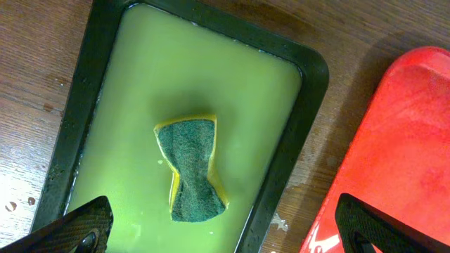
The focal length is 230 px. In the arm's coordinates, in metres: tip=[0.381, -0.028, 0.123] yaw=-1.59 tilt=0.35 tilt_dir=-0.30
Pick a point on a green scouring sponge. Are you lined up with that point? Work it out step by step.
Green scouring sponge: at (185, 134)
Going straight down, the gripper lands at: (212, 151)
Offset right in the image ≈ -0.023 m
Offset up in the image ≈ 0.016 m
Image right, in the arm's axes = (cos(yaw), sin(yaw)) = (cos(-1.59), sin(-1.59)) = (-0.019, -1.000)
Image up, in the arm's axes = (-sin(yaw), cos(yaw)) = (1.000, -0.019)
Move = offset right · image right + offset up · image up = -0.023 · (-0.019, -1.000) + 0.016 · (1.000, -0.019) = (0.016, 0.023) m
New position = tip + move = (0.381, -0.028) + (0.016, 0.023) = (0.397, -0.005) m
Distance to move = √(0.016² + 0.023²) = 0.028 m
Lined up (within 0.02 m)? 0.028 ≥ 0.02, so no
